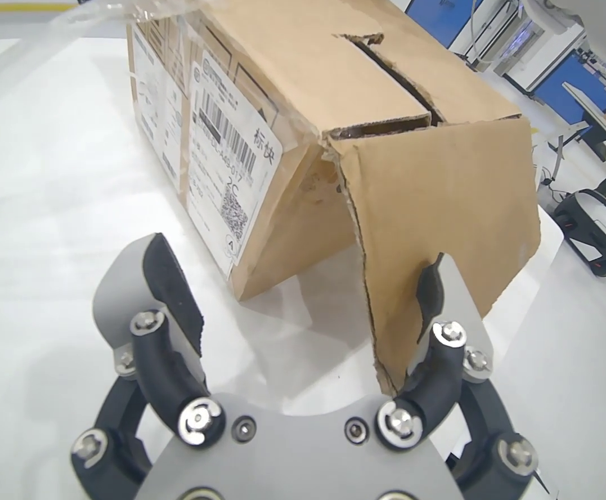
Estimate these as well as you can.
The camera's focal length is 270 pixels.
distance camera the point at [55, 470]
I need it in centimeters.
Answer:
13.3 cm
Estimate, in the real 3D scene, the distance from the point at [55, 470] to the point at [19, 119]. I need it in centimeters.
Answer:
28.6 cm
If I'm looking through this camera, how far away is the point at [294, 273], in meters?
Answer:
0.242 m
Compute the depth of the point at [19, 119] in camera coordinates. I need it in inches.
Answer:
8.8 in
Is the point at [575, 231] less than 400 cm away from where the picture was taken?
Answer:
Yes
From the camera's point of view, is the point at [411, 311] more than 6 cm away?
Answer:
Yes
